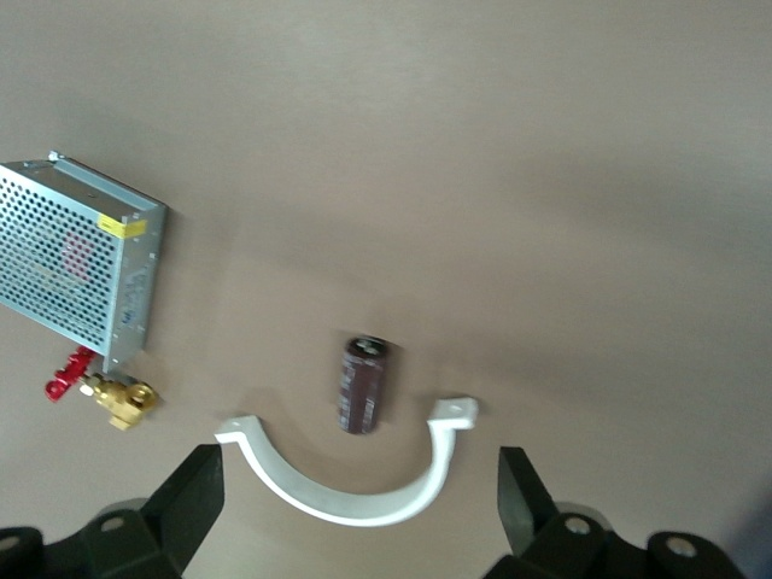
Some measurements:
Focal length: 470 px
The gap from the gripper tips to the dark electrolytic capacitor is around 5 inches.
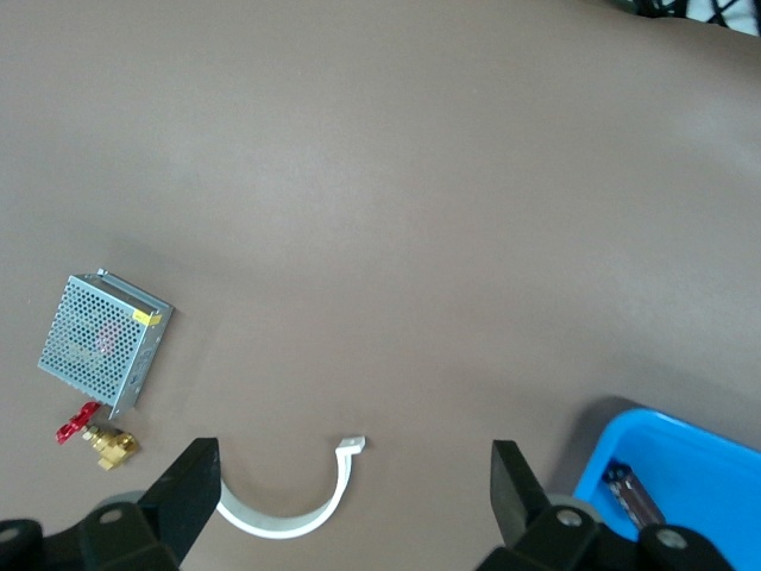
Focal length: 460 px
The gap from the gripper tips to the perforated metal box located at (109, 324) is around 16 inches.
